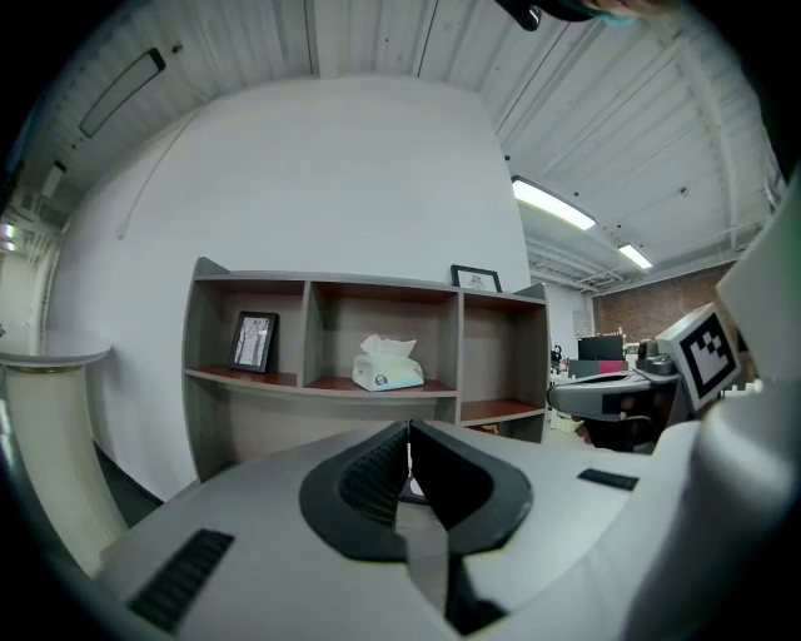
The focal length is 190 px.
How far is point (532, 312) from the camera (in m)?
0.451
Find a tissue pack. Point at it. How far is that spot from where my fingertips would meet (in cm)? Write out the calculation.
Where the fingertips would meet: pixel (414, 409), depth ≈ 11.0 cm
Tissue pack: pixel (387, 366), depth ≈ 35.4 cm
Ahead = object depth - fingertip depth = 35.4 - 11.0 = 24.4 cm
Right of the fingertips ≈ -3.5 cm
Down from the fingertips ≈ 2.9 cm
Total distance = sqrt(ahead^2 + right^2 + down^2) = sqrt(24.4^2 + (-3.5)^2 + 2.9^2) = 24.8 cm
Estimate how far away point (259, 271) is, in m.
0.428
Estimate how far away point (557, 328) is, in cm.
325.3
